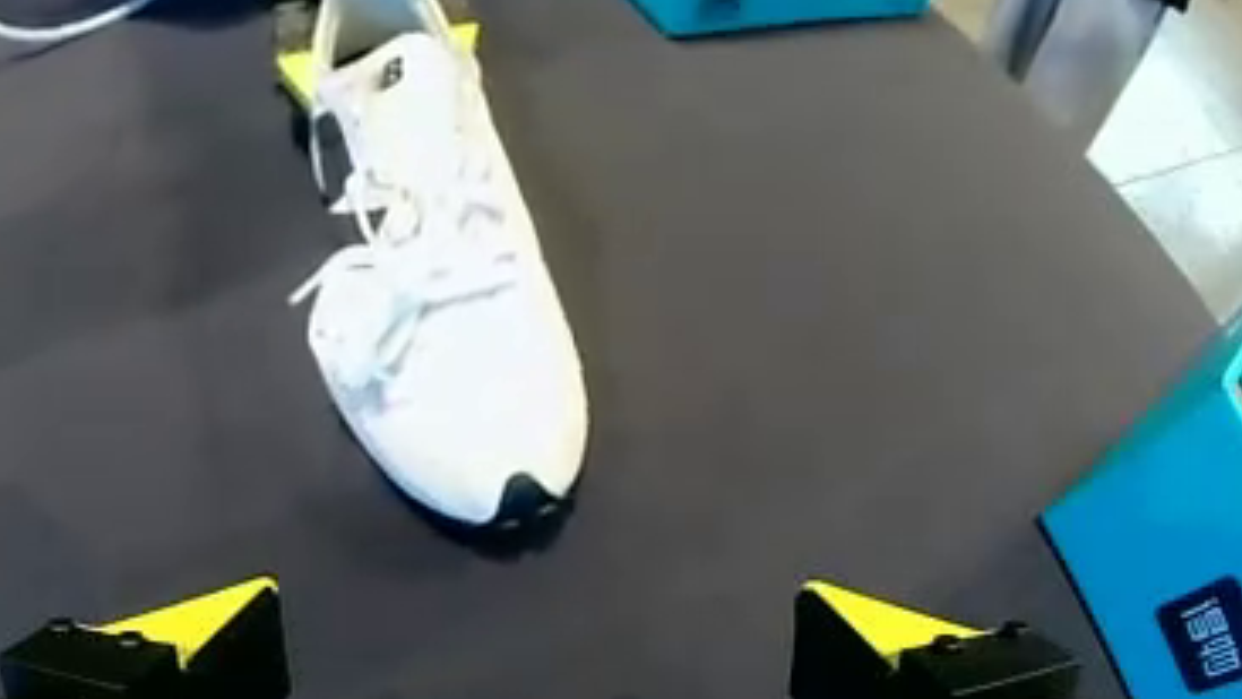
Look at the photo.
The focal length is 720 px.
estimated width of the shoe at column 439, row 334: 0.08 m
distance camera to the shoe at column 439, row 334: 0.26 m
